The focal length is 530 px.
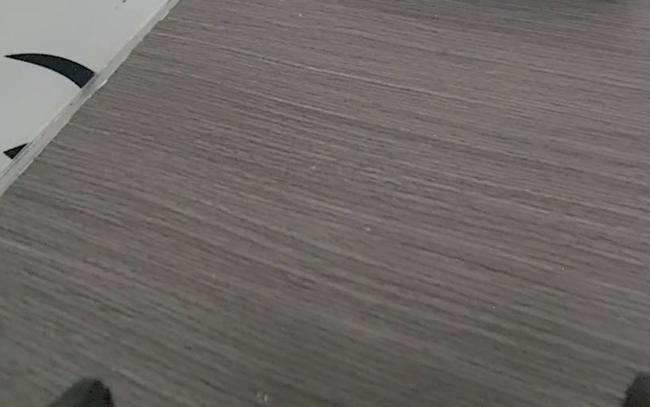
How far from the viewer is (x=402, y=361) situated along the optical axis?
17.6 cm

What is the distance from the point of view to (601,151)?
214 millimetres

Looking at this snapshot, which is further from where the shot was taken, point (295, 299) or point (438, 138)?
point (438, 138)

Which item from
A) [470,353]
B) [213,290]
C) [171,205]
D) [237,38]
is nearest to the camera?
[470,353]

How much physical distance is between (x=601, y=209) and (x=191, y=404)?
0.158 metres

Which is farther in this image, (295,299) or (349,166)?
(349,166)

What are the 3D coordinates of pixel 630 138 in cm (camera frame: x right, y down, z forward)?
(13.0, -2.6, 21.6)

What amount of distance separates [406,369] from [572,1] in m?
0.211

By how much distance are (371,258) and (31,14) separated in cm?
24.4

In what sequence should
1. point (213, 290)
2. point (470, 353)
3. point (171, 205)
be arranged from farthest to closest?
point (171, 205), point (213, 290), point (470, 353)

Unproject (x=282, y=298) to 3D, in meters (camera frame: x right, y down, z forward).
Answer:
(-0.014, 0.030, 0.193)

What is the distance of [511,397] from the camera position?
6.57 inches

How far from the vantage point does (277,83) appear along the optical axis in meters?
0.256

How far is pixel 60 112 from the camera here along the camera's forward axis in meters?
0.337

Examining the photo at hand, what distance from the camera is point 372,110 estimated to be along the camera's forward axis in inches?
9.43

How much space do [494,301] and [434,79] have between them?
107mm

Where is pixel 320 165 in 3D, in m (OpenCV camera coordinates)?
(-0.001, -0.016, 0.225)

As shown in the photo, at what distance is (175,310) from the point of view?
19.5cm

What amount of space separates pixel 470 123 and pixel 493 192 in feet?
0.119

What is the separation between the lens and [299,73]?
0.258 m

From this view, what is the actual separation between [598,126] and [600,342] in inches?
3.65

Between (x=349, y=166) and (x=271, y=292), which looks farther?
(x=349, y=166)

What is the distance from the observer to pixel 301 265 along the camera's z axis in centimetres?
19.9
